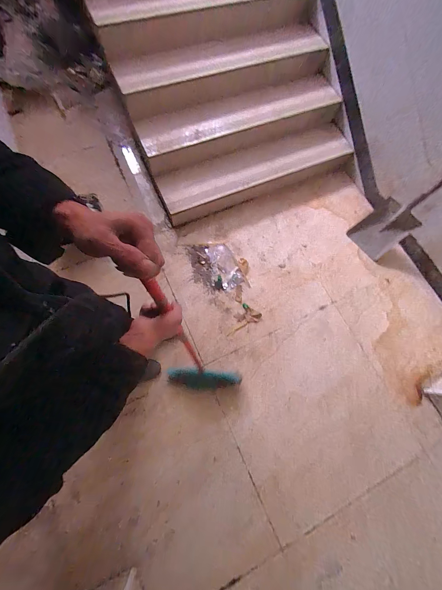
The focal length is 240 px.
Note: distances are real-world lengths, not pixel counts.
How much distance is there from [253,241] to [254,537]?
137.1cm

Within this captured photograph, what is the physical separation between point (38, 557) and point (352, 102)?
2399 millimetres

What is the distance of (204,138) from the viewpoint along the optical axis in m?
1.26

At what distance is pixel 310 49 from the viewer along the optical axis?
119.1 centimetres

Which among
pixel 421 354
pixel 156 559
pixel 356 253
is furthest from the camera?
pixel 356 253

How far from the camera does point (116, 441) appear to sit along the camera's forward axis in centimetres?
112.7

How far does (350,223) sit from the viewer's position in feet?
4.53

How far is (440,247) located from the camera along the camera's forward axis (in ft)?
3.90

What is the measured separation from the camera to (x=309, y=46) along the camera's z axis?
118.1 cm

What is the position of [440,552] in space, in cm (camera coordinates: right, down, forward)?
(87.6, 102.0, 105.2)

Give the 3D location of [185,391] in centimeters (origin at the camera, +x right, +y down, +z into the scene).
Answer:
(-17.2, 44.7, 117.8)

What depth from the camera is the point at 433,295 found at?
126.5cm

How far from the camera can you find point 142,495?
110.5 cm

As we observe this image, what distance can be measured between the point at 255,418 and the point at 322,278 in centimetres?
80.9

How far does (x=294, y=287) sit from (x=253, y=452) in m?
0.84

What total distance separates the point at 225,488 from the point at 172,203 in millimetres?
1423

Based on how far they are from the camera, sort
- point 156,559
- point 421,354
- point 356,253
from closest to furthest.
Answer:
point 156,559
point 421,354
point 356,253

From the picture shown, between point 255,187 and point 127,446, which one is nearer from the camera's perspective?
point 127,446

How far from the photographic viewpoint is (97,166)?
150.9 centimetres

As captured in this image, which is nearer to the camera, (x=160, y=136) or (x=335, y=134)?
(x=160, y=136)

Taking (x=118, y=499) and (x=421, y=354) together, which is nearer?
(x=118, y=499)

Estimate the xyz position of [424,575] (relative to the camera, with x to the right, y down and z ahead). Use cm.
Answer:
(79.6, 109.2, 103.7)

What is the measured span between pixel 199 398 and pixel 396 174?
4.966ft
